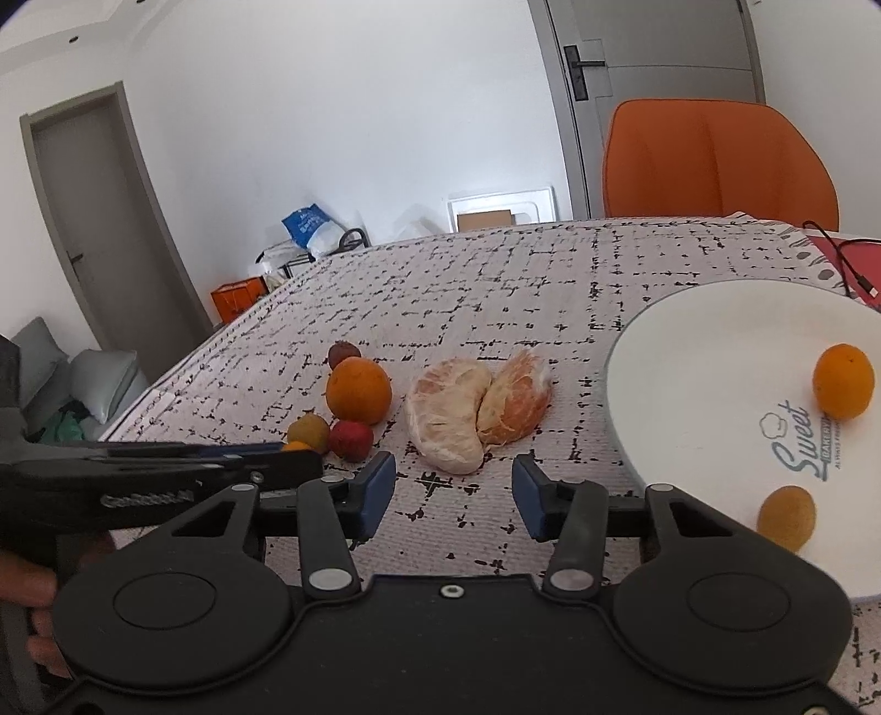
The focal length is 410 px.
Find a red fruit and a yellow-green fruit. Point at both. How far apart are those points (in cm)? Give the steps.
Red fruit: at (350, 440), depth ≈ 21.1 cm
Yellow-green fruit: at (310, 430), depth ≈ 22.0 cm
Offset in the image plane ≈ 2.6 cm
Depth offset = 22.0 − 21.1 = 0.9 cm
Total distance = √(offset in the image plane² + depth offset²) = √(2.6² + 0.9²) = 2.8 cm
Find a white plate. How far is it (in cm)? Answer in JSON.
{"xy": [714, 413], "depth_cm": 17.3}
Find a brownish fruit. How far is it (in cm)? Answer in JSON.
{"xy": [787, 515], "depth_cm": 9.9}
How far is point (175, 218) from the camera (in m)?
2.17
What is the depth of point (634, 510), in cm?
8.2
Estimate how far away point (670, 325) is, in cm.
20.2
